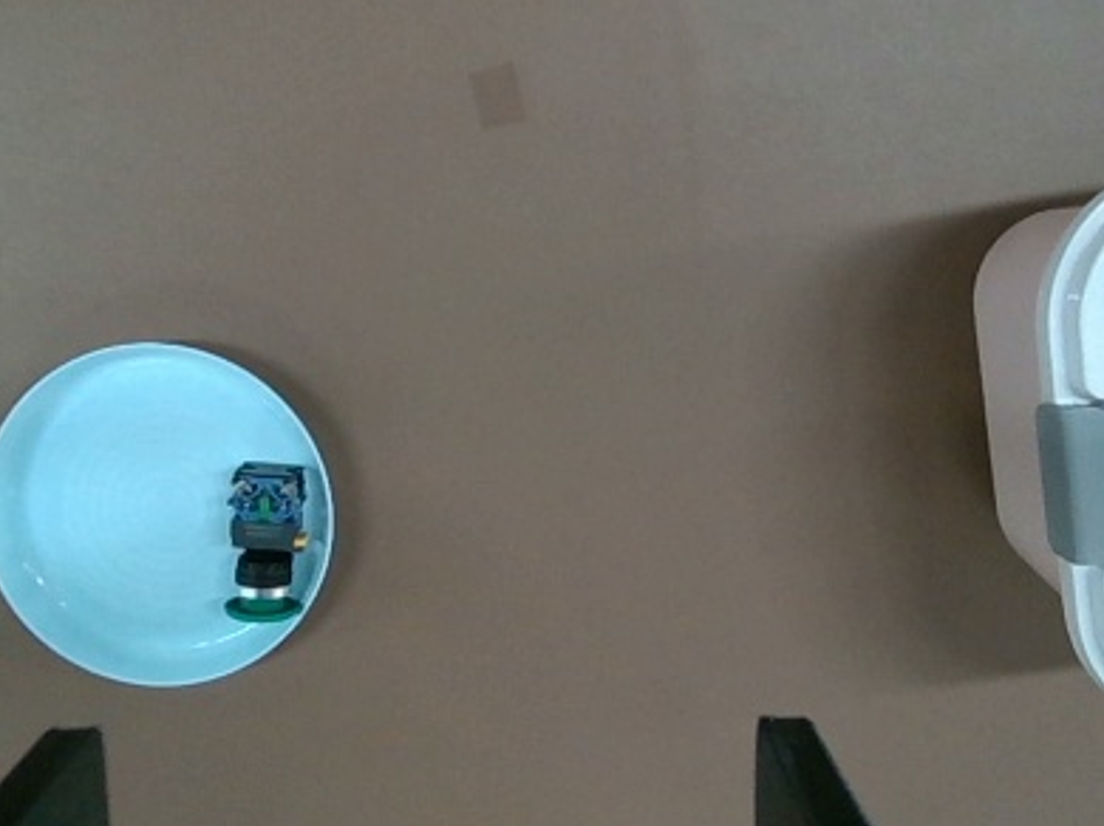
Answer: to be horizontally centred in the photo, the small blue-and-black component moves right.
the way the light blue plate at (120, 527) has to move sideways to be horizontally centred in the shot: right.
